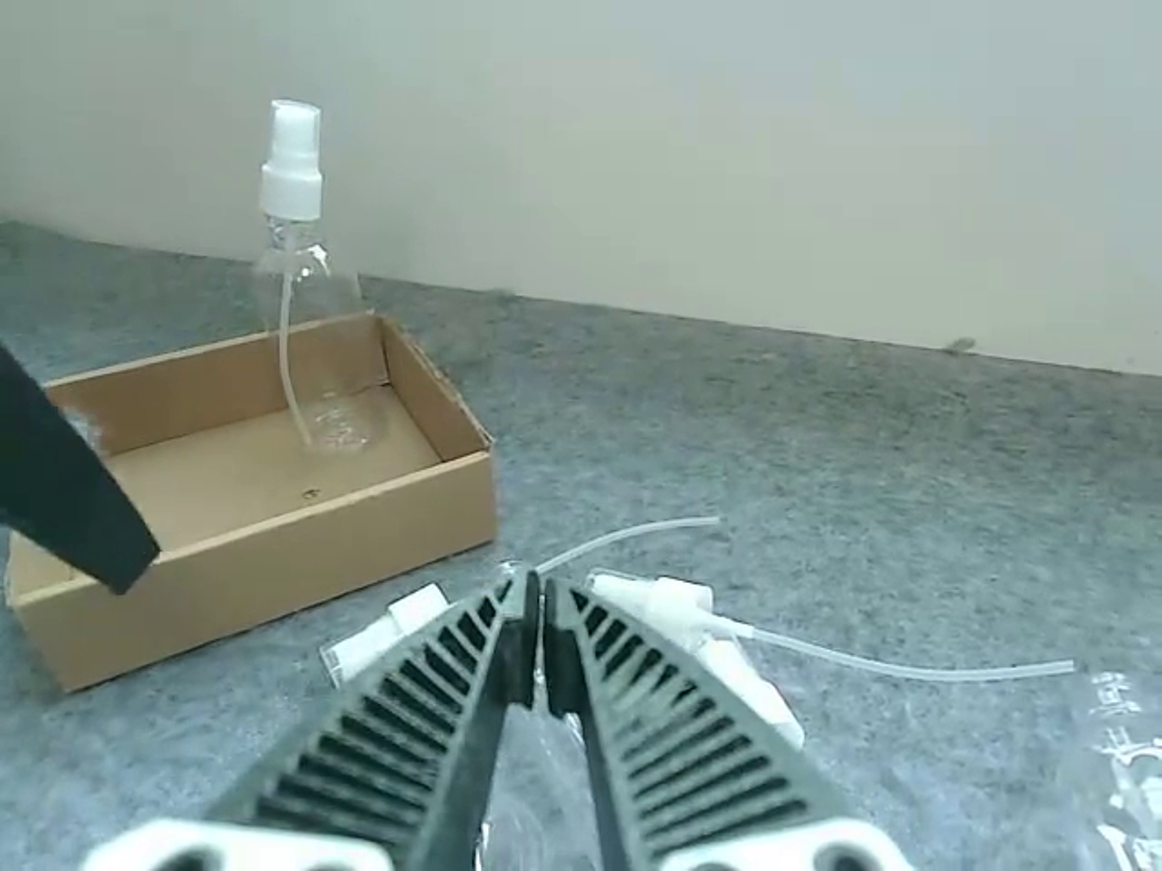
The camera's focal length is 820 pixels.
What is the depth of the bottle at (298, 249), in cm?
35.0
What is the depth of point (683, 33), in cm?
40.7
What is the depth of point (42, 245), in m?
0.623
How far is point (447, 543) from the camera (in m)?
0.307
